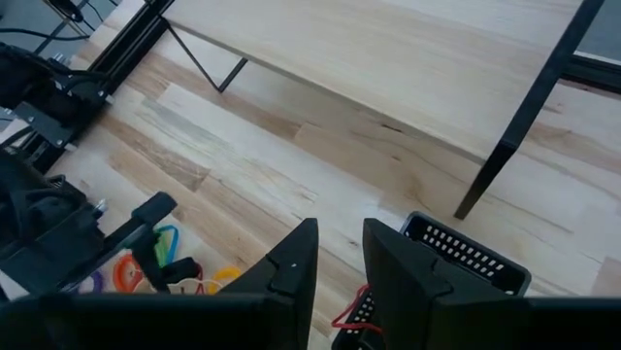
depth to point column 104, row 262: 0.276 m
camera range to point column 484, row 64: 0.248 m
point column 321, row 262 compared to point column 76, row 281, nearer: Point column 76, row 281
